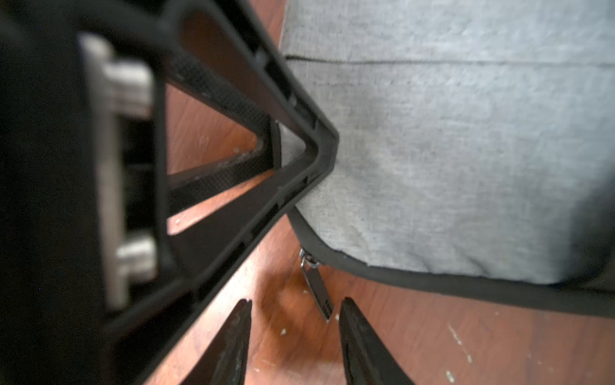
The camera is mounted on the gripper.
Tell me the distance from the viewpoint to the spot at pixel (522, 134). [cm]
9.0 centimetres.

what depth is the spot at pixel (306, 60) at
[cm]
10.1 centimetres.

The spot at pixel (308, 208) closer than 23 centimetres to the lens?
Yes.

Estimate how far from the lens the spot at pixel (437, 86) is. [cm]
9.3 centimetres.

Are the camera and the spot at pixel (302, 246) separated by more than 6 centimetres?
Yes.

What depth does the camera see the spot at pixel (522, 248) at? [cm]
9.2 centimetres.

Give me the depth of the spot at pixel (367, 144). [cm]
9.9 centimetres.

